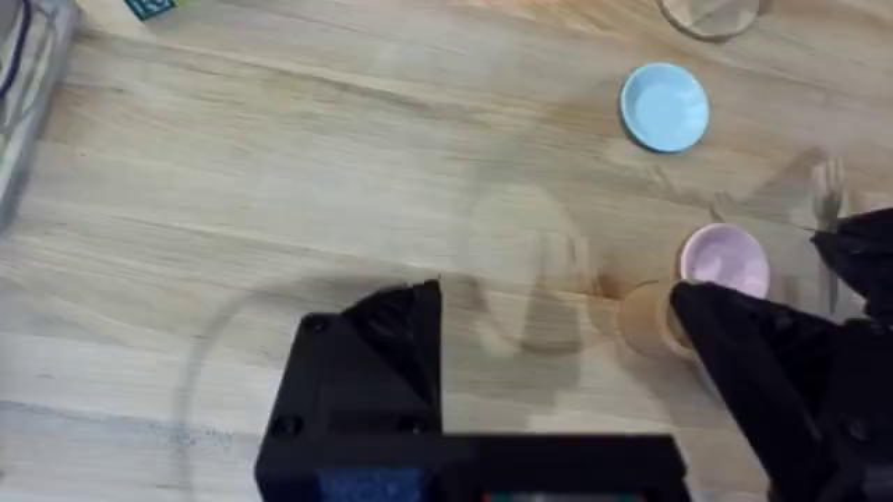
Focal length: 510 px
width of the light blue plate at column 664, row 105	78mm
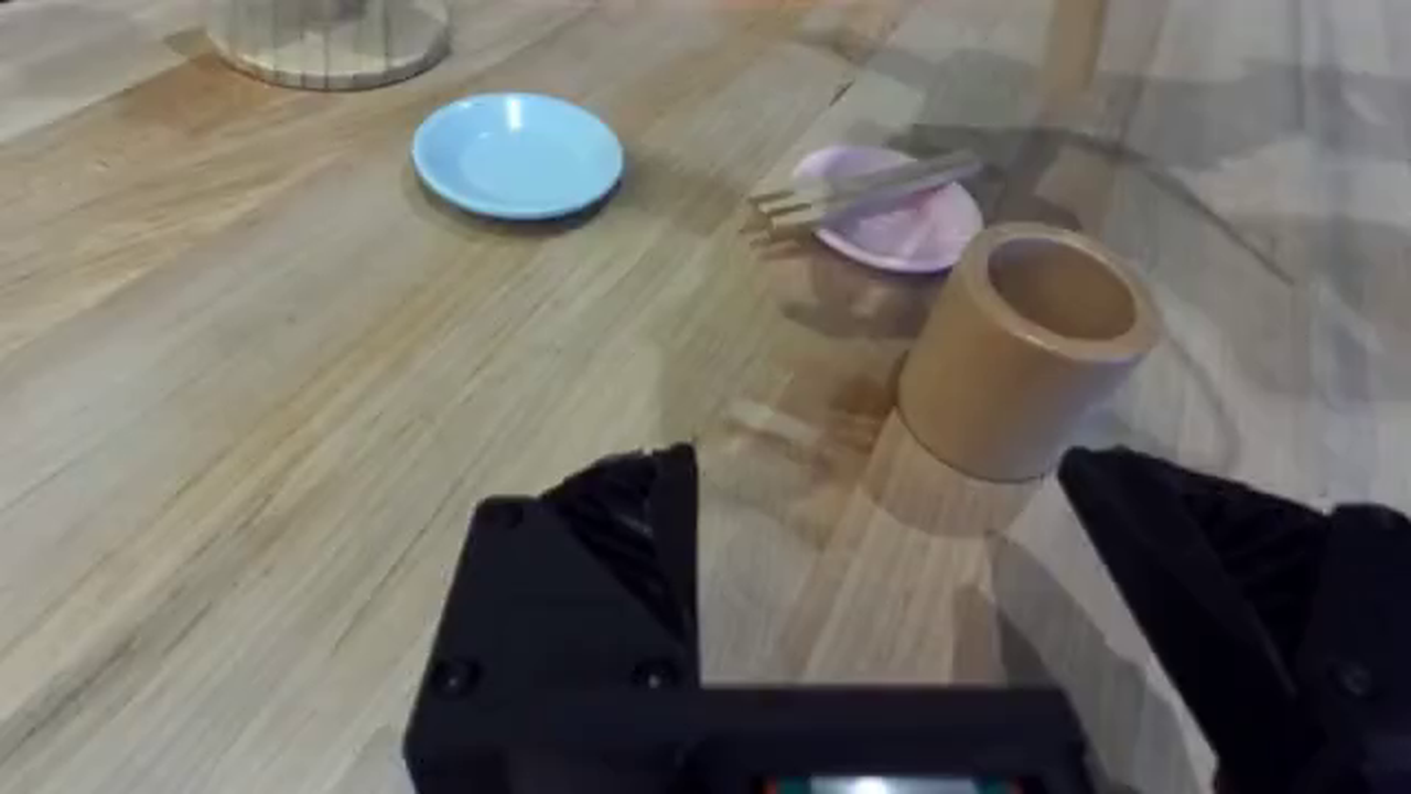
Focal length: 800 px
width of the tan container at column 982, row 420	53mm
